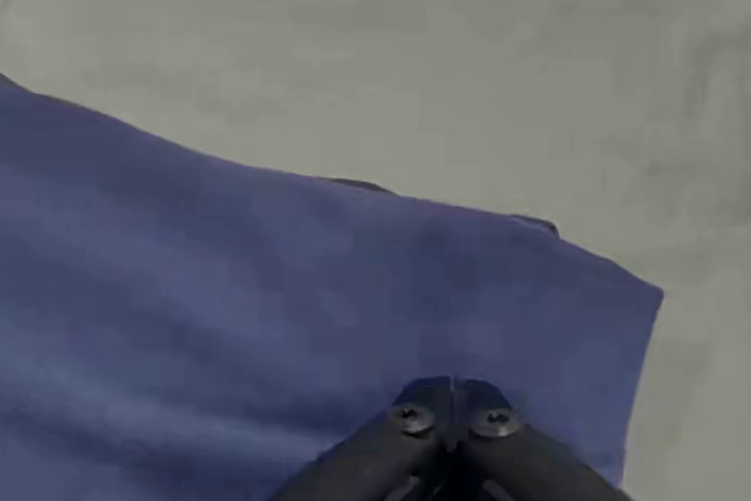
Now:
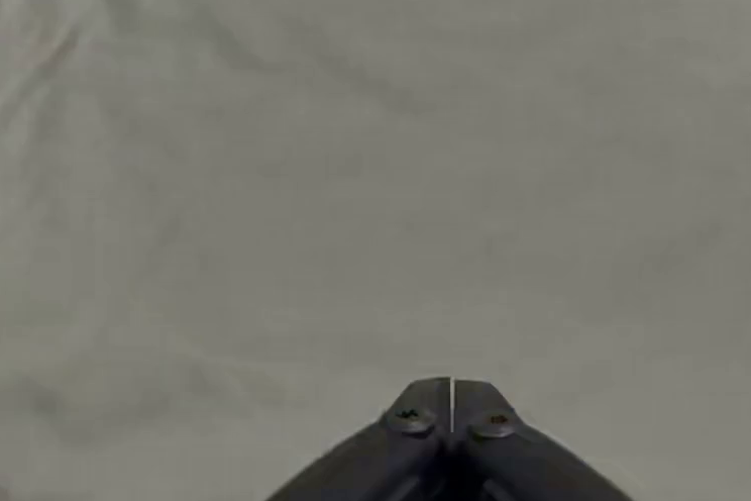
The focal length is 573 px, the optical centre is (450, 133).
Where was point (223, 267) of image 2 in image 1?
[22, 39]
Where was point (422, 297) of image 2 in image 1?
[174, 30]
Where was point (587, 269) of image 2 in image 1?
out of view
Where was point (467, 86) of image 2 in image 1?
out of view
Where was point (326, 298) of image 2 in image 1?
[95, 43]
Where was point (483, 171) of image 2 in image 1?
out of view
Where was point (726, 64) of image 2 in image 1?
out of view
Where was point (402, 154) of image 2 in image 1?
out of view
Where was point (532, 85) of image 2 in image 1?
out of view
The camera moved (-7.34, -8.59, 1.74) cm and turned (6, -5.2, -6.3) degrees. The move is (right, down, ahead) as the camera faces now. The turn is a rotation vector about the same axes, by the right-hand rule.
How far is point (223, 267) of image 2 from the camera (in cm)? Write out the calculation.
Match in image 1: (22, 39)
Lens distortion: too large to triangulate
Estimated depth ≈ 19.8 cm
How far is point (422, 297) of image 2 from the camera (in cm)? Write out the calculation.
Match in image 1: (174, 30)
Lens distortion: too large to triangulate
Estimated depth ≈ 19.7 cm
